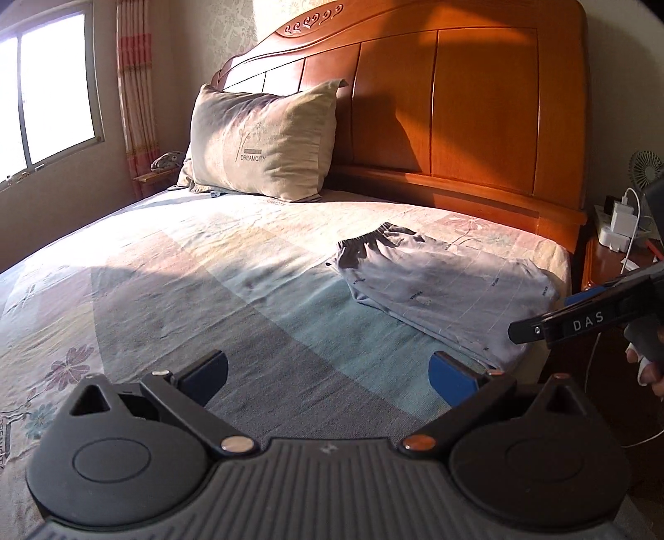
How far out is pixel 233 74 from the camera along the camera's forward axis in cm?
126.5

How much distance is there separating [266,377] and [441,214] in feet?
1.74

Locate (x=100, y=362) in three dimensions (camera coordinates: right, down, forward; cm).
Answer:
(-32.8, 11.8, 34.5)

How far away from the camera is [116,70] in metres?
1.53

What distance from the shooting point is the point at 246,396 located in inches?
11.72

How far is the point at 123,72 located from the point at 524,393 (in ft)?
8.68

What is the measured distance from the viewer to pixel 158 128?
6.417ft

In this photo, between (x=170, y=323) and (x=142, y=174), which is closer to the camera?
(x=170, y=323)

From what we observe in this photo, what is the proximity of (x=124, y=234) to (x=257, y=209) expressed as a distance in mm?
460

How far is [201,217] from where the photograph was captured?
2.760 feet

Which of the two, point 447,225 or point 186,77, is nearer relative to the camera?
point 447,225

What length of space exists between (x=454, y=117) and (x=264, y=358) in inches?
24.59

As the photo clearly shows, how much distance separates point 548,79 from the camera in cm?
39.3

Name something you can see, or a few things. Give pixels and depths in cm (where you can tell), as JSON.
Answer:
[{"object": "window", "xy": [46, 92]}, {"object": "beige pillow", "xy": [266, 146], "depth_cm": 79.2}, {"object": "floral bed sheet", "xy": [187, 283], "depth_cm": 51.1}, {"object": "wooden headboard", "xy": [457, 116], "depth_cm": 57.7}]

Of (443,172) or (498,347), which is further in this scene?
(443,172)

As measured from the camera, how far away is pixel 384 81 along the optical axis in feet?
2.25

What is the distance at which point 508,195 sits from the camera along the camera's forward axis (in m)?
0.55

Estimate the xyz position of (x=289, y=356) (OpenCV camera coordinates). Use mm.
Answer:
(-45, 87, 346)
